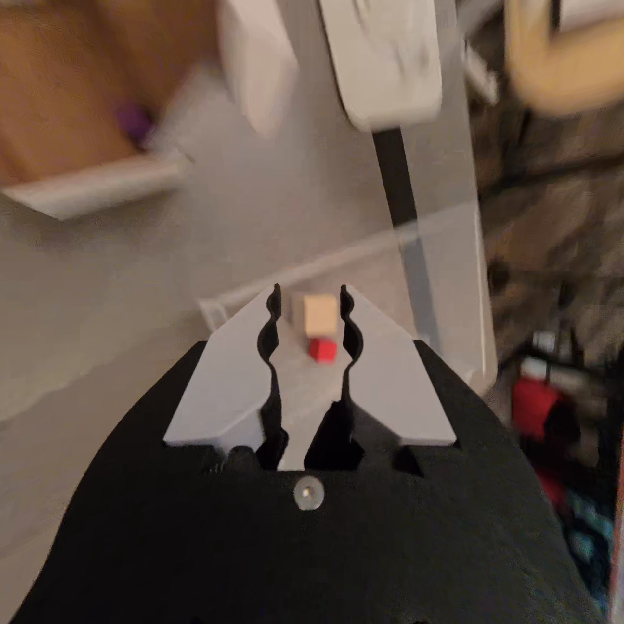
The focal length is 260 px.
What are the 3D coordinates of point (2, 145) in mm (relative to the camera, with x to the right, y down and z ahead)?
(-220, -119, 186)

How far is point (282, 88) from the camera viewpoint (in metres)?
0.26

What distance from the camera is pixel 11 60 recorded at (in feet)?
0.59

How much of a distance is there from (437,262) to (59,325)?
0.46m

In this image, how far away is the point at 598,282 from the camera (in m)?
2.63

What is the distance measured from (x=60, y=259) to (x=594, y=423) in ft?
9.77

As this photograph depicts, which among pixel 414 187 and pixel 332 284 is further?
pixel 414 187

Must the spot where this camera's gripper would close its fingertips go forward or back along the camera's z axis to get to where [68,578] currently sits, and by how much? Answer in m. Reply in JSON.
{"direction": "back", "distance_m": 0.110}

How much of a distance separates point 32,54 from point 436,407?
1.081 feet

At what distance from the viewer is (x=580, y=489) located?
84.32 inches

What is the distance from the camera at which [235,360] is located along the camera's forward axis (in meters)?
0.08

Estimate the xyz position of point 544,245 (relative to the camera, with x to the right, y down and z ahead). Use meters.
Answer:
(1.794, -0.513, 2.020)

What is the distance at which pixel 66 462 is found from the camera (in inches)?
9.47

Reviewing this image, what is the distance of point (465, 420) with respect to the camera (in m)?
0.07

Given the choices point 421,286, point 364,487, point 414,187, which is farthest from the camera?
point 421,286

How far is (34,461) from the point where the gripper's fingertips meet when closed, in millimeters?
295

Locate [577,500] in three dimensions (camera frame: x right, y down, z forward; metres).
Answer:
(2.337, 1.659, 2.303)

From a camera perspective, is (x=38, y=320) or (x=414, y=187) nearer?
(x=38, y=320)

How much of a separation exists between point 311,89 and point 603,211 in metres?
3.45

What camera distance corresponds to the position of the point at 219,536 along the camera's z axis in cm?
4.4

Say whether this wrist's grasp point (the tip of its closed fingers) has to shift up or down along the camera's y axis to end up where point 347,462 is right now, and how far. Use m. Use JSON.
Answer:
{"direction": "down", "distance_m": 0.094}

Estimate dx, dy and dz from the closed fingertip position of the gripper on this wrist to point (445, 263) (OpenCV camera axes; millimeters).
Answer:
(214, -63, 268)

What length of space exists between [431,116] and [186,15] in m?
0.34

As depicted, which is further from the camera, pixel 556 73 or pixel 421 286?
pixel 421 286

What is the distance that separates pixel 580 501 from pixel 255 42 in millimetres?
3664

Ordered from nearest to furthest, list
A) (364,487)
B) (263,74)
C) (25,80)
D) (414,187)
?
(364,487) < (263,74) < (25,80) < (414,187)

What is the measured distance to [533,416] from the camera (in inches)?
81.45
